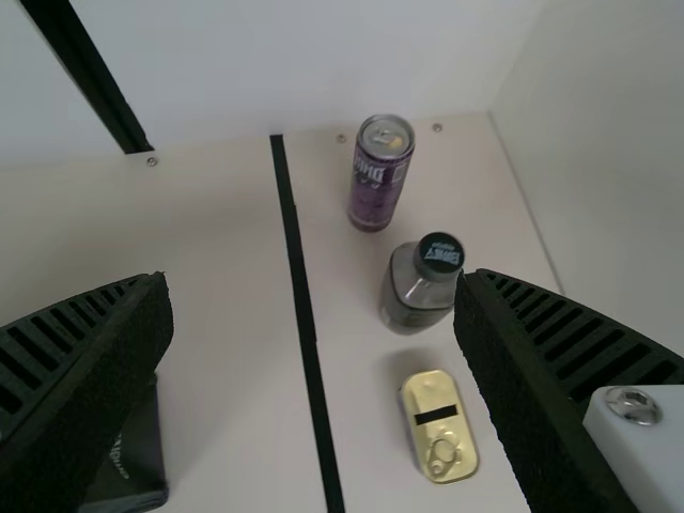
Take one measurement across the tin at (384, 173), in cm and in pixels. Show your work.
True size ~ 5.3 cm
Opposite edges: (353, 169), (405, 176)
Size in the image = sqrt((405 - 353)**2 + (176 - 169)**2) = 52 px
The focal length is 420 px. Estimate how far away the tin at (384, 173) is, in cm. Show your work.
Distance = focal length * true size / size in the image = 420 * 5.3 / 52 = 42.8 cm
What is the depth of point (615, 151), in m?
0.400
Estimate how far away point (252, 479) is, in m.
0.413
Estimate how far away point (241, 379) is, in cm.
45.1
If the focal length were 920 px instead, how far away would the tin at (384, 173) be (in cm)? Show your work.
Distance = focal length * true size / size in the image = 920 * 5.3 / 52 = 93.8 cm
